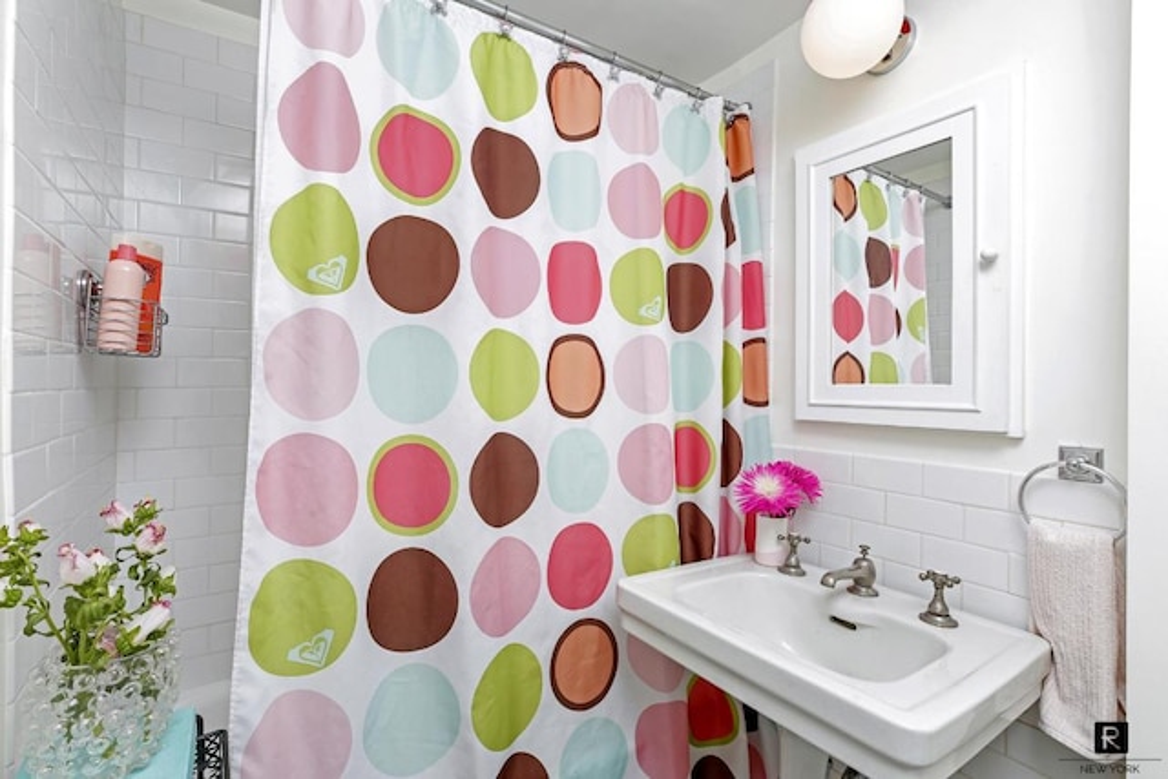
**Question:** Depth of the chrome towel ring from the viewer?
1. 0.708 m 2. 1.001 m
**Answer:** 2.

**Question:** Which one is more distant from the lens: the surface at (672,230) or the shampoo bottle at pixel (121,301)?
1. the surface at (672,230) 2. the shampoo bottle at pixel (121,301)
**Answer:** 1.

**Question:** I need the actual distance from the white towel at pixel (1077,630) to the chrome towel ring at pixel (1077,469), not the on-screen one.
1. 0.237 m 2. 0.521 m
**Answer:** 1.

**Question:** What is the distance between the camera and the white towel?
1. 0.972 m 2. 1.645 m
**Answer:** 1.

**Question:** Depth to the surface at (367,289), please.
1. 0.328 m 2. 0.597 m 3. 1.088 m
**Answer:** 3.

**Question:** Work out how far the surface at (1086,227) is from the camera's viewpoint.
1. 0.293 m 2. 0.443 m 3. 0.669 m 4. 1.011 m
**Answer:** 4.

**Question:** i need the depth for the surface at (1145,542)
1. 0.890 m 2. 0.525 m
**Answer:** 1.

